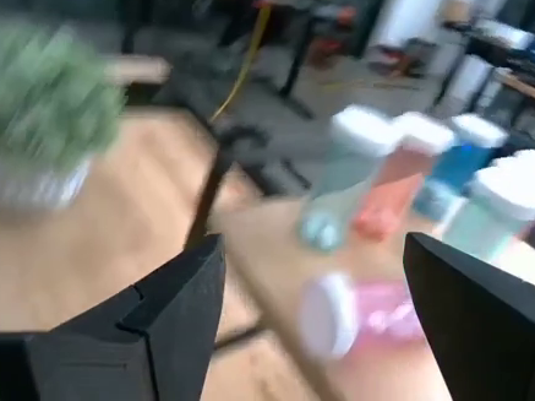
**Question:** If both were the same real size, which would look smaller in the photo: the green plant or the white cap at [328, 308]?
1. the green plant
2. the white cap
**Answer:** 1.

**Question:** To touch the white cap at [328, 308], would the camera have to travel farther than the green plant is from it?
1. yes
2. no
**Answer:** 2.

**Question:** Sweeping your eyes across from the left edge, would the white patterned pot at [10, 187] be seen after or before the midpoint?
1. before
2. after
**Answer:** 1.

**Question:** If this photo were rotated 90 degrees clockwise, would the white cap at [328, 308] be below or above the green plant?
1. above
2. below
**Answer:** 2.

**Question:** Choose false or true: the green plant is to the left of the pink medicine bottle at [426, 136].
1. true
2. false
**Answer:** 1.

